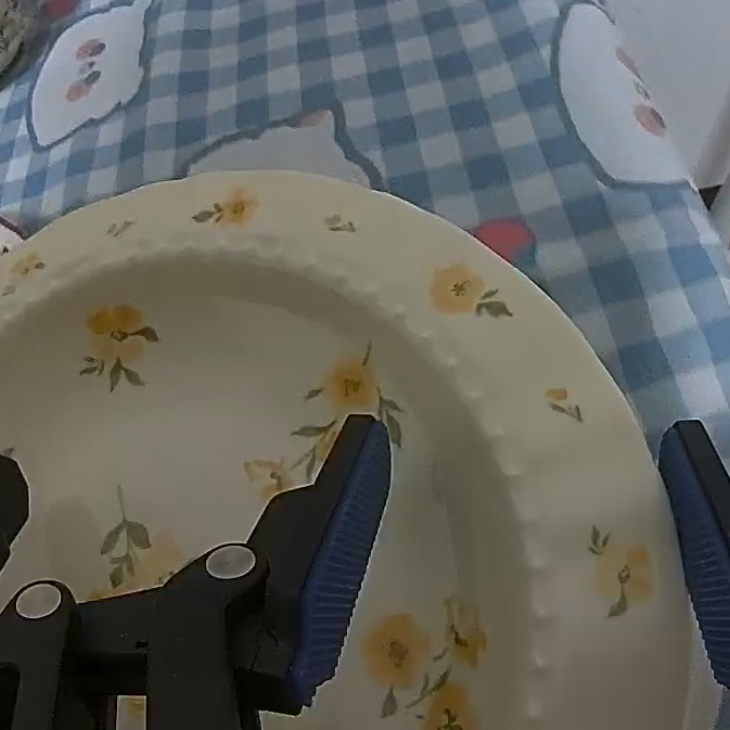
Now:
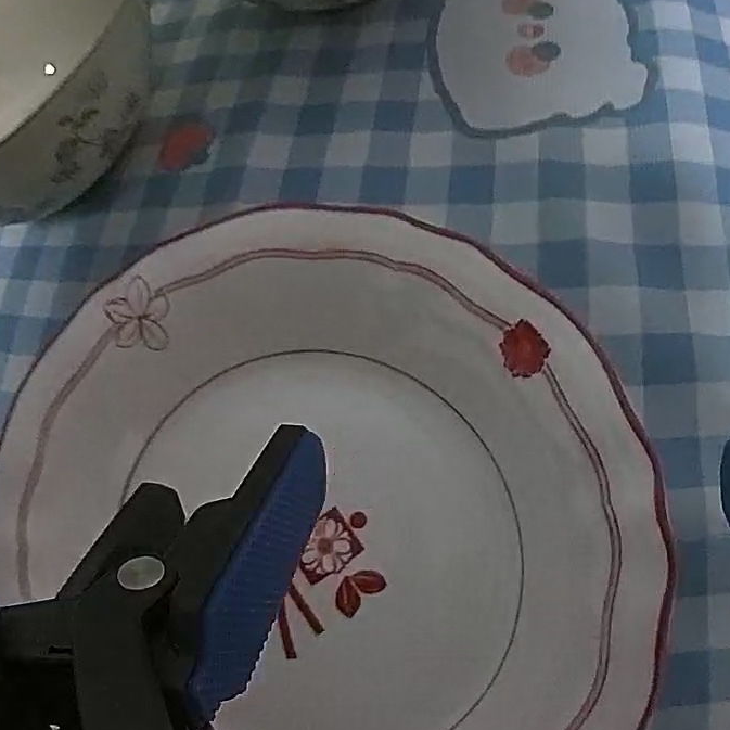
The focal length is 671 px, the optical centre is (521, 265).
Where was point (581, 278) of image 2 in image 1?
hidden
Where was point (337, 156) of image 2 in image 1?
out of view
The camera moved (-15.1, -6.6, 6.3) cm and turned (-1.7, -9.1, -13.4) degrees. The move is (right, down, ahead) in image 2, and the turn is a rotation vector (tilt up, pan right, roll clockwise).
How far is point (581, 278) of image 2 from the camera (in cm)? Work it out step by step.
Match in image 1: hidden, so can't triangulate
Depth ≈ 19.6 cm
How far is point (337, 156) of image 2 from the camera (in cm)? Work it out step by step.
Match in image 1: out of view, so can't triangulate
Depth ≈ 22.1 cm
